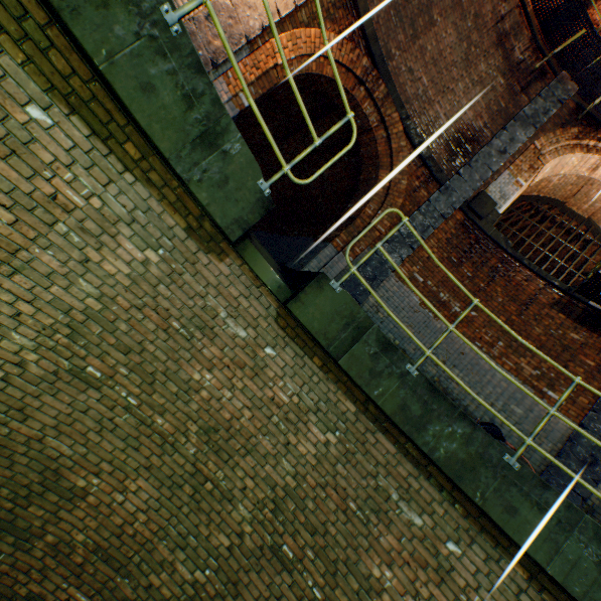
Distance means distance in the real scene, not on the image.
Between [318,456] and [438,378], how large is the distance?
14.1 ft

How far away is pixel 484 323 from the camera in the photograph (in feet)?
24.8

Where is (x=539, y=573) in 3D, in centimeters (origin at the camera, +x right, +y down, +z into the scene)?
(249, 284, 331)

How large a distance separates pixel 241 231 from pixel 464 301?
252 inches

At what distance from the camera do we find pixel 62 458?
140 inches

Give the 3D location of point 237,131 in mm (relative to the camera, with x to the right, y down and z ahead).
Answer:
(-583, -1566, 2987)

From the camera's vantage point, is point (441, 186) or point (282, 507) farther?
point (441, 186)

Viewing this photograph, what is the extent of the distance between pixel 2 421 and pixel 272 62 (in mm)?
6689

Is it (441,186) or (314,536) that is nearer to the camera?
(314,536)

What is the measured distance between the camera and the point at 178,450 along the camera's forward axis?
12.9 ft

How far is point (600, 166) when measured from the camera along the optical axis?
8884 mm

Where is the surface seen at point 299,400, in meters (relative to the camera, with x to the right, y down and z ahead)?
(-0.01, 1.30, 4.22)

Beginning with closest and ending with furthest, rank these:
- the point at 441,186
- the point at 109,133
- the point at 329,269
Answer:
the point at 109,133, the point at 329,269, the point at 441,186

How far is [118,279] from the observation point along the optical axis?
3.29 metres

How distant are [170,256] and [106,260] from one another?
587mm

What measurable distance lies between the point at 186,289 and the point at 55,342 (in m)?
1.32

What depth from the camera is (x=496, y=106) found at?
850cm

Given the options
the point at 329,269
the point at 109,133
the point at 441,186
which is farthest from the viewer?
the point at 441,186

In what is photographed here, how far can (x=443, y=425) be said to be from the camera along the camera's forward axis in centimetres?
385

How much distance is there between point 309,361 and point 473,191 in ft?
22.4

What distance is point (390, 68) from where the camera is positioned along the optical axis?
731 cm

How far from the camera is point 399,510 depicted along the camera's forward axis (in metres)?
3.89

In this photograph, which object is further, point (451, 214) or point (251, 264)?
point (451, 214)
